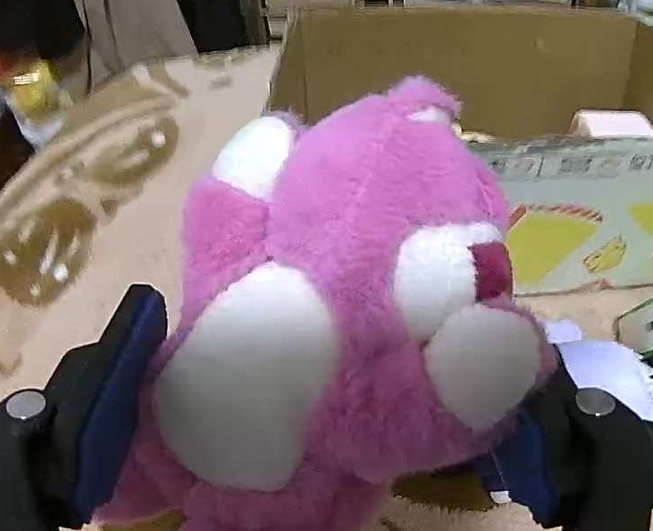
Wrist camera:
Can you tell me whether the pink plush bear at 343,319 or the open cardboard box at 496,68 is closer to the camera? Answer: The pink plush bear
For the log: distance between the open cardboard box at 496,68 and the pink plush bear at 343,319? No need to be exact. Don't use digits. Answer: Three hundred five millimetres
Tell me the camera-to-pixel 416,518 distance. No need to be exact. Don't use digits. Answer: Two hundred thirty-seven millimetres
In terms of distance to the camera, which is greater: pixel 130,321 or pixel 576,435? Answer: Pixel 130,321
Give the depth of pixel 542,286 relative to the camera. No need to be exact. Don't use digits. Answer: Two hundred ninety-seven millimetres
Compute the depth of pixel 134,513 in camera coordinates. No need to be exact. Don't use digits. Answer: One hundred two millimetres
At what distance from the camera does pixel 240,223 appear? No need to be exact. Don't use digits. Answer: One hundred two millimetres
